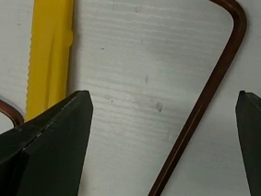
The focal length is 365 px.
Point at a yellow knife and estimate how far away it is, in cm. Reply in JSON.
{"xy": [47, 55], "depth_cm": 18.7}
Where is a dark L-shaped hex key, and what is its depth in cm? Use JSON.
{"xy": [205, 93], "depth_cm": 17.3}
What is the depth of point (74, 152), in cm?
12.3
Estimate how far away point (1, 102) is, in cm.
21.1
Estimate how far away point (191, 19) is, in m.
0.17
